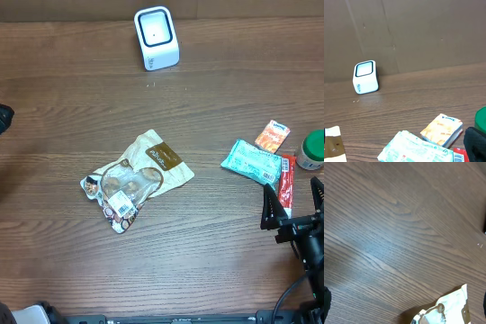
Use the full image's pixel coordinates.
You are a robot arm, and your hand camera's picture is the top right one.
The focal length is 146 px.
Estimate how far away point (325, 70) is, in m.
0.751
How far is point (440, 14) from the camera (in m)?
0.515
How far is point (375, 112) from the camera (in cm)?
43.2
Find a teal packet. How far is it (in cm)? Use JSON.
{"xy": [416, 149], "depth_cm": 26.2}
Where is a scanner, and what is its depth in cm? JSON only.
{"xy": [365, 77], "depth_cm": 54.0}
